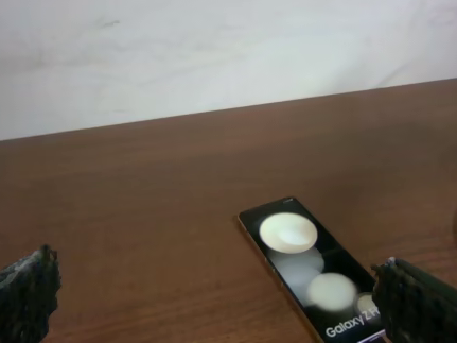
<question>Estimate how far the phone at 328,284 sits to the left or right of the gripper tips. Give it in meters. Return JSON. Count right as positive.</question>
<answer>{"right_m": 0.087}</answer>
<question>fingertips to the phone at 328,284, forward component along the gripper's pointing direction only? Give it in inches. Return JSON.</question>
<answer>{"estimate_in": 5.4}</answer>
